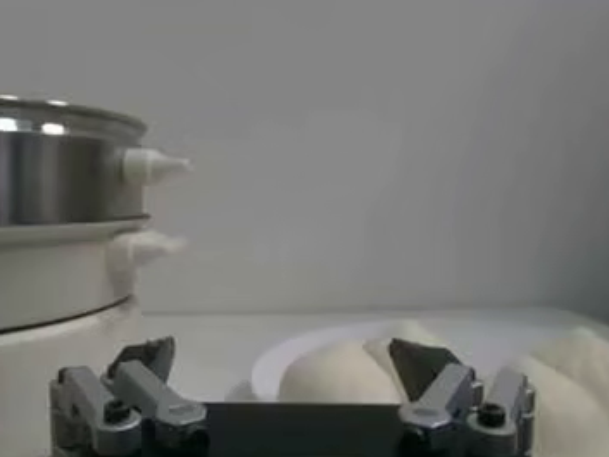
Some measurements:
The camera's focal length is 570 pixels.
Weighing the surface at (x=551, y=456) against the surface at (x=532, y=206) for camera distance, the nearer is the surface at (x=551, y=456).
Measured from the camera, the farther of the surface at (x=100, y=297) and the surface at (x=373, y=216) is the surface at (x=373, y=216).
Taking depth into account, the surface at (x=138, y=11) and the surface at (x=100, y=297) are 475 millimeters apart.
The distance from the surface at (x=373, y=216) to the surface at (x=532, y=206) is 215 millimeters.
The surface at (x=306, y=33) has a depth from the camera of 726 millimeters.
